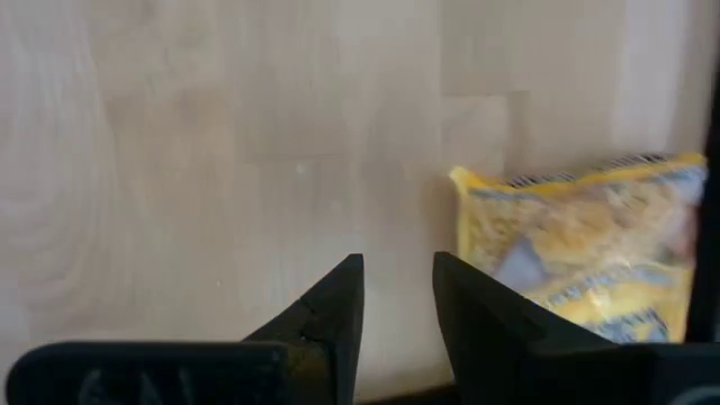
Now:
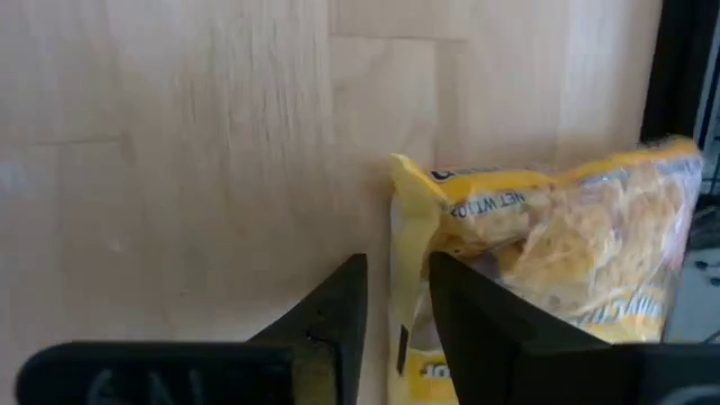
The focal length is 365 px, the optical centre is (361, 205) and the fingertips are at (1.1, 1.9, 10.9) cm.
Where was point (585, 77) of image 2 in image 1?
[638, 107]
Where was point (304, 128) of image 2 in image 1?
[424, 152]
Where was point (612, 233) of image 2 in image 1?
[613, 222]
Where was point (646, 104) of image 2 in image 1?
[708, 121]
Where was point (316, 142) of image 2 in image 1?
[431, 160]
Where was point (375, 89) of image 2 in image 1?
[467, 127]
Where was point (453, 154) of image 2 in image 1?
[519, 165]
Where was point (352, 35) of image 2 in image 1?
[455, 94]
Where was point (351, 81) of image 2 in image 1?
[453, 124]
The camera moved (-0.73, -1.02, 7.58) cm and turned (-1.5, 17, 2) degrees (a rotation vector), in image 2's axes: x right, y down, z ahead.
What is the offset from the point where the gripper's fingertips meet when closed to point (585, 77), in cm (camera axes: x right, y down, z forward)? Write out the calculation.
Match in image 1: (638, 107)
Lens distortion: small
Without the rotation = (638, 107) rotated by (1.5, -17, -2) degrees = (493, 106)
Shift in x = 493 - 585 = -92 px
Pixels from centre = 493 - 361 = 132 px
Depth = (focal length * move right - pixels from centre * move ahead) / shift = (365 * (-0.73) - 132 * 7.58) / (-92) = (-266.45 - 1000.56) / (-92) = -1267.01 / (-92) = 13.8 cm
Right of the camera = (x - centre x) * depth / focal length = (585 - 361) * 13.8 / 365 = 8.5 cm
Down from the camera = (y - centre y) * depth / focal length = (77 - 205) * 13.8 / 365 = -4.8 cm
From the fingertips = (right, down, depth) - fingertips = (8.5, -4.8, 13.8) - (1.1, 1.9, 10.9) = (7.4, -6.7, 2.9) cm
Would closing now pinch that exact spot? no
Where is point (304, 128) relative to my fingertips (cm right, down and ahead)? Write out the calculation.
Match in image 1: (424, 152)
Lens distortion: small, but there's too little parallax to triangulate reliably
Depth by eye ≈ 9.0 cm
Right of the camera = (x - centre x) * depth / focal length = (304 - 361) * 9.0 / 365 = -1.4 cm
Down from the camera = (y - centre y) * depth / focal length = (128 - 205) * 9.0 / 365 = -1.9 cm
From the fingertips = (right, down, depth) - fingertips = (-1.4, -1.9, 9.0) - (1.1, 1.9, 10.9) = (-2.5, -3.8, -1.9) cm
Would closing now pinch that exact spot? no
